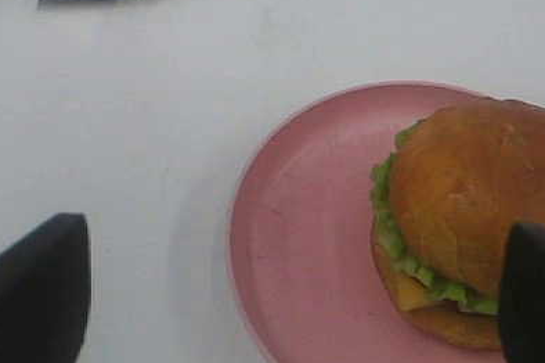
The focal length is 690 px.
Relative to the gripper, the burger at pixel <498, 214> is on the right.
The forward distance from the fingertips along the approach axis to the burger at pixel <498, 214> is 147 mm.
